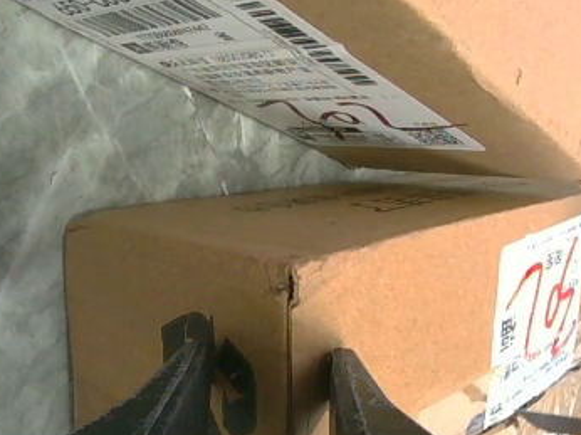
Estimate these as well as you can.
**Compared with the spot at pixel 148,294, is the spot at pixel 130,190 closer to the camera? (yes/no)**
No

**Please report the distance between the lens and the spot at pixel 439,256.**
17.1cm

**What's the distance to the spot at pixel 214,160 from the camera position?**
23.1cm

